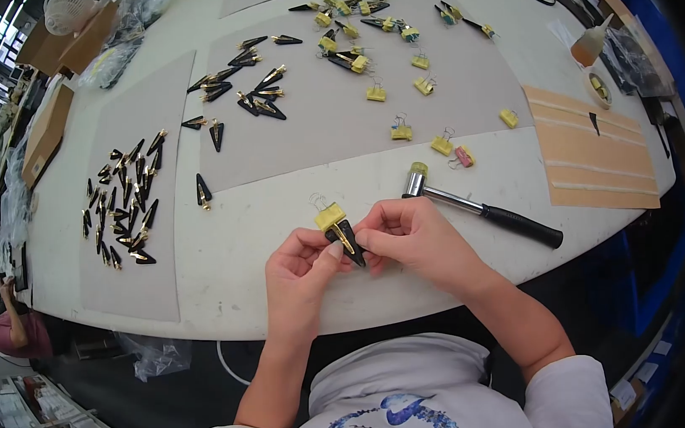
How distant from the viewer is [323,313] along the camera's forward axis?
28.5cm

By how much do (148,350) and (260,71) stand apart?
0.624m

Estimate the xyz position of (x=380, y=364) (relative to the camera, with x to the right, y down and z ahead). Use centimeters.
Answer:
(6.1, 22.6, 34.0)

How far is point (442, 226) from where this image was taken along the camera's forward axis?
0.734 feet

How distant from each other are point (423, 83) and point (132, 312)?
1.944 ft

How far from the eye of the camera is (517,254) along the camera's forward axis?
279 mm

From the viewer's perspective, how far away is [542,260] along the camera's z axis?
0.272 meters

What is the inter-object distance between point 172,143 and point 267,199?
9.04 inches

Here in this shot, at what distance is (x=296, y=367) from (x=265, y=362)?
1.41 inches

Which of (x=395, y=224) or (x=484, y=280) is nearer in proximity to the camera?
(x=484, y=280)

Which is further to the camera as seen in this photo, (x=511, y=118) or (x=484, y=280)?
(x=511, y=118)

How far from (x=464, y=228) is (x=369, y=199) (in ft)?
0.407

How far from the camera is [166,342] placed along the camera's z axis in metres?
0.422

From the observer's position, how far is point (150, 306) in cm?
30.9

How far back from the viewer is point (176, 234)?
0.333 metres

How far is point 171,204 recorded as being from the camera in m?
0.343

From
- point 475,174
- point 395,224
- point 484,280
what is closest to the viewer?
point 484,280

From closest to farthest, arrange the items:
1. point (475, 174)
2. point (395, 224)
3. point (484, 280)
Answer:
1. point (484, 280)
2. point (395, 224)
3. point (475, 174)

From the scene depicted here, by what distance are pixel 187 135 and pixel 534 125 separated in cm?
57.1

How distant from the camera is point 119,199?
1.189 feet

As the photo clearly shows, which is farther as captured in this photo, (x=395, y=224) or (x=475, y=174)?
(x=475, y=174)

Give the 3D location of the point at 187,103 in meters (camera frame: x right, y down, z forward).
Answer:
(-0.285, -0.206, 0.387)

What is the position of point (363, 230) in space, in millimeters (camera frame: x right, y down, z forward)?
(20, 16, 246)
